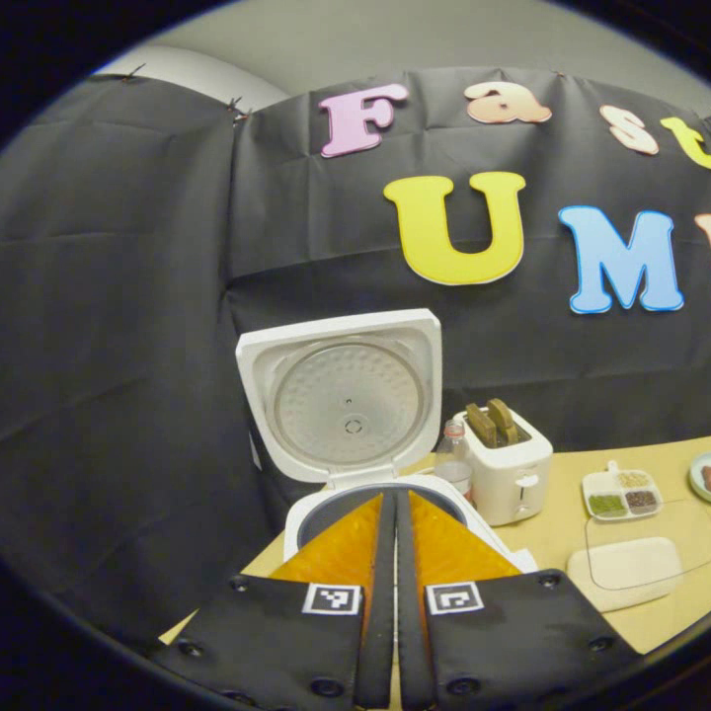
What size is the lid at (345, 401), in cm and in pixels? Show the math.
True span: about 26.1 cm
Edges: (252, 415), (440, 388)
Span in the image = sqrt((440 - 252)^2 + (415 - 388)^2) = 190 px
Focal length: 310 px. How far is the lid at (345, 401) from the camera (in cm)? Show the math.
Distance from the camera = focal length * true span / span in the image = 310 * 26.1 / 190 = 42.6 cm
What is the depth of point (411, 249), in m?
0.741
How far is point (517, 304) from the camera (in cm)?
70.5
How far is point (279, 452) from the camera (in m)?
0.415
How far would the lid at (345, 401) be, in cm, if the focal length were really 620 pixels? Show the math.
Distance from the camera = focal length * true span / span in the image = 620 * 26.1 / 190 = 85.2 cm
